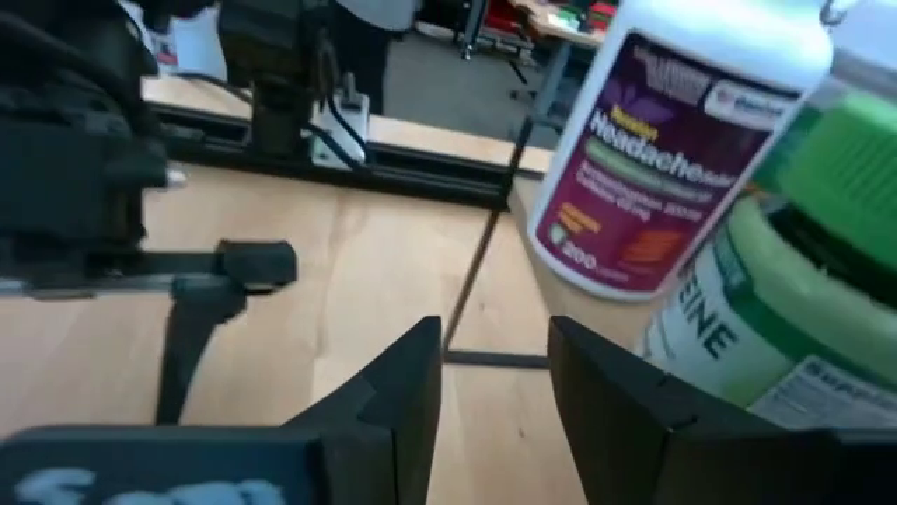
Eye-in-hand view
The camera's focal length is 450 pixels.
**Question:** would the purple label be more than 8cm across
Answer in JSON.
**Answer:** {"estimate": false}

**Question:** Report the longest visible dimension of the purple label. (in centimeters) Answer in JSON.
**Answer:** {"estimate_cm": 7.8}

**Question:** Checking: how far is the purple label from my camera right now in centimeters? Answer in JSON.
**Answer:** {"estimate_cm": 13.2}

